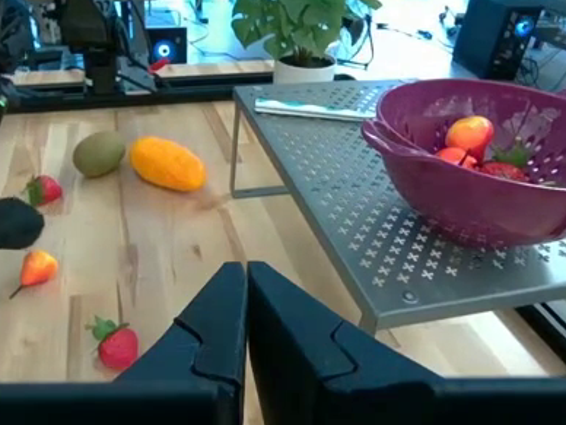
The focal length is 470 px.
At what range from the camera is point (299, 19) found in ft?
2.07

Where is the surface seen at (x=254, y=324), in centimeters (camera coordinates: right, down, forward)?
(-0.6, 2.2, 9.2)

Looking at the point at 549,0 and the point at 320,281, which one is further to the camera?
the point at 549,0

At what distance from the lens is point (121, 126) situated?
692mm

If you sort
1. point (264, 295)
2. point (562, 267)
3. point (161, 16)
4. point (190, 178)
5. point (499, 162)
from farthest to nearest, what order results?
point (161, 16) > point (190, 178) > point (499, 162) > point (562, 267) > point (264, 295)

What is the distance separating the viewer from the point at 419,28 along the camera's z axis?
4.00 meters

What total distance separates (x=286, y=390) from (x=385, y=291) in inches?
8.38

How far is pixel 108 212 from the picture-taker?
521 millimetres

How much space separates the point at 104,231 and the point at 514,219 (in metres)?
0.39

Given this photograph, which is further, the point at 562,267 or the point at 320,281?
the point at 320,281

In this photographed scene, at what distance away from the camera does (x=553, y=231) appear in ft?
0.88

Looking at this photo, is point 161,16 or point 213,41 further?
point 213,41

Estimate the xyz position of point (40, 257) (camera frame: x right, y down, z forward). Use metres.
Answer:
(-0.226, 0.043, 0.415)

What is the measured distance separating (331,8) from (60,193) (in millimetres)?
416

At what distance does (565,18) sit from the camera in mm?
3160

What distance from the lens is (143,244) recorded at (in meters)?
0.48

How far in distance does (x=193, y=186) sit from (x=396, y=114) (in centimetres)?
28.3

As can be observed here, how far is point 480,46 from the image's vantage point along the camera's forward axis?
3373 millimetres

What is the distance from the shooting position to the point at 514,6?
10.302ft

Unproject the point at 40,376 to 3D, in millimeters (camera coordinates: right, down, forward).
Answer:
(-189, 128, 347)

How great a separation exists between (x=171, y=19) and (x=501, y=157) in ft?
8.26

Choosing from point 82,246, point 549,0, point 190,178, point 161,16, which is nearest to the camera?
point 82,246

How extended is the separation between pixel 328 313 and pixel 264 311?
0.041 ft
